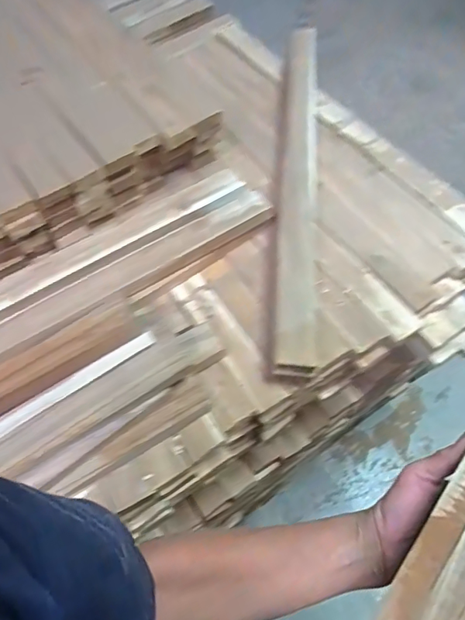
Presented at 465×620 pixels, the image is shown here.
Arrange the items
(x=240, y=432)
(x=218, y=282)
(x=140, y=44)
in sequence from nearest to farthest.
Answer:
(x=240, y=432) < (x=218, y=282) < (x=140, y=44)

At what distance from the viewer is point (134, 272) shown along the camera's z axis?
2.375 feet

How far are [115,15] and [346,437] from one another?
1396 mm

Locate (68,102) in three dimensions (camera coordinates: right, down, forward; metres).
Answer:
(-0.321, -0.406, 0.929)

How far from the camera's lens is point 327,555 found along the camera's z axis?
41.6cm

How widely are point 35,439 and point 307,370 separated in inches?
13.97

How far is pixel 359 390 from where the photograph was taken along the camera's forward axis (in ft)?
2.95

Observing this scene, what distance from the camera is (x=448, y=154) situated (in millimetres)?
2311

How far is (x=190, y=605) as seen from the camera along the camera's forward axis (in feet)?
1.25

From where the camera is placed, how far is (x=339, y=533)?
16.71 inches

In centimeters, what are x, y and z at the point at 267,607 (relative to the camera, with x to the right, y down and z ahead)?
(3.0, 25.1, 39.9)

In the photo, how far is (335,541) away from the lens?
421 millimetres

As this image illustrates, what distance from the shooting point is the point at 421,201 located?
2.737 feet

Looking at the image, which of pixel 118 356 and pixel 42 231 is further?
pixel 42 231

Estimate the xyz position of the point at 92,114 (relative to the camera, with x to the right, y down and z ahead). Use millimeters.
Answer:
(-277, -387, 938)

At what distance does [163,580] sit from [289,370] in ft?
1.06

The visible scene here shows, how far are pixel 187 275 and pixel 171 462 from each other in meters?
0.30

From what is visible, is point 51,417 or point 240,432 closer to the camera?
point 51,417

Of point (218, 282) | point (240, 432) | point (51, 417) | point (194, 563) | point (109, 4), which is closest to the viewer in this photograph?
point (194, 563)

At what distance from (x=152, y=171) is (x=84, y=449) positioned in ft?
1.72

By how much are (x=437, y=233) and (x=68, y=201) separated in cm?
61.0

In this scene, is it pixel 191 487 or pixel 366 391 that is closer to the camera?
pixel 191 487

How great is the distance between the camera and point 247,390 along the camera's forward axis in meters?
0.67
